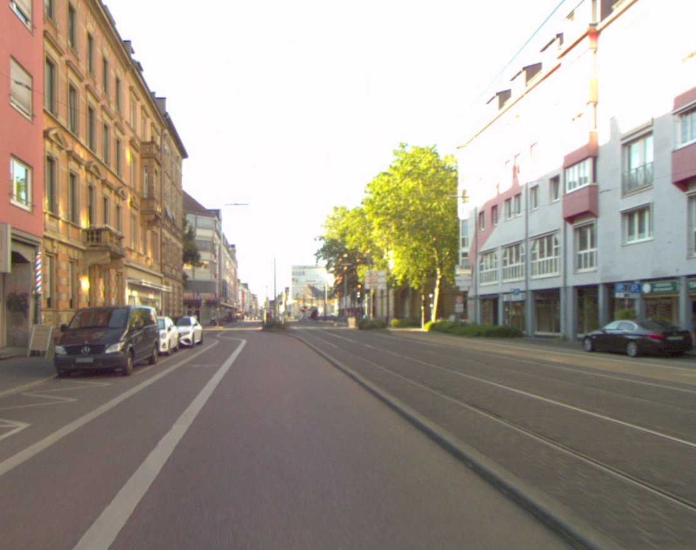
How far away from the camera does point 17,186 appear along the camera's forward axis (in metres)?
18.5

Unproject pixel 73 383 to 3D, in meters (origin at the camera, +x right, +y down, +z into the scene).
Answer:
(-7.04, 2.73, 13.33)

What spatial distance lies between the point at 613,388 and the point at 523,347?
22213 mm

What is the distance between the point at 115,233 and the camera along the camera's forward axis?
24.8 meters

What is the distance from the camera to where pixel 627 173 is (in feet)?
96.7

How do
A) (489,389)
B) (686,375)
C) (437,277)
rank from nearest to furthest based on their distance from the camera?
(489,389) → (686,375) → (437,277)

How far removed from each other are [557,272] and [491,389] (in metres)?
22.7

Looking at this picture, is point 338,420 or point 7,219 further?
point 7,219

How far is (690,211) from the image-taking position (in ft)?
82.0

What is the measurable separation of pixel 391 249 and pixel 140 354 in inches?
1856

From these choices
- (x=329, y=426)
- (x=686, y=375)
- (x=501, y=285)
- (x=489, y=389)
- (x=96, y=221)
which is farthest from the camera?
(x=501, y=285)

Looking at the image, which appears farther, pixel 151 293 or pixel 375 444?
pixel 151 293

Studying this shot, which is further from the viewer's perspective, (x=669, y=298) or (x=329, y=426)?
(x=669, y=298)

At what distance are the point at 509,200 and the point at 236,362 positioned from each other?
94.6 feet

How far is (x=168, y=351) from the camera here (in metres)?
20.2

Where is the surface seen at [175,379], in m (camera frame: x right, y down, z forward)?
(-4.50, 2.67, 13.82)

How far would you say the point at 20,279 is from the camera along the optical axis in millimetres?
17872

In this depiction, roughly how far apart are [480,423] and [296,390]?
5547mm

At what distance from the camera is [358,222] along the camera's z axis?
208 ft

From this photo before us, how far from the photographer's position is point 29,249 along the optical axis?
17.9 metres

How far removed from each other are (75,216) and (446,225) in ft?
119

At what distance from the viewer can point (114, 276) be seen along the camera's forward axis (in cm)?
2829

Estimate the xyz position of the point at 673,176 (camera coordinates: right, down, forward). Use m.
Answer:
(13.00, -3.90, 26.15)
